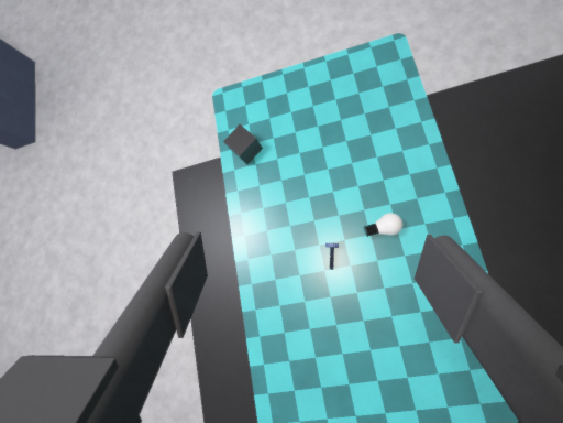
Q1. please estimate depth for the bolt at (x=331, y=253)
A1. About 39.3 cm.

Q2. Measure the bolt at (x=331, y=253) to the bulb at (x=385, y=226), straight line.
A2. About 8.4 cm.

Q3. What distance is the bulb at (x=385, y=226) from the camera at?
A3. About 37.0 cm.

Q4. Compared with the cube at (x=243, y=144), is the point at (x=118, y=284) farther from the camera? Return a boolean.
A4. True

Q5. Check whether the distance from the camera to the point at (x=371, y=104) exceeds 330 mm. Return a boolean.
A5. True

